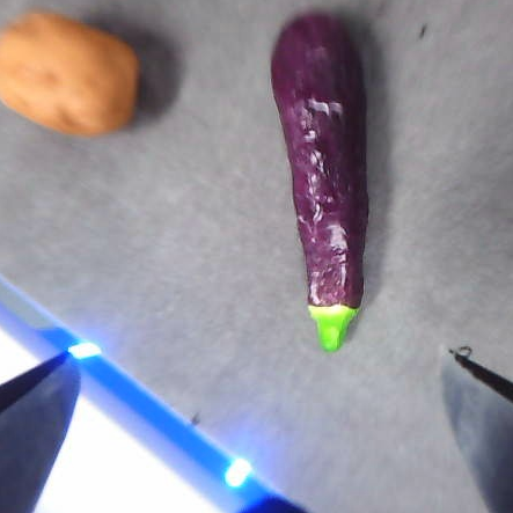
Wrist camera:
From the camera's view, which side of the potato located at (65, 73) should you push, right or left, to slide it away from the eggplant located at (317, 67)?
right
If the camera image were flipped horizontally, on which side of the eggplant located at (317, 67) would the potato located at (65, 73) appear, left or right?
right
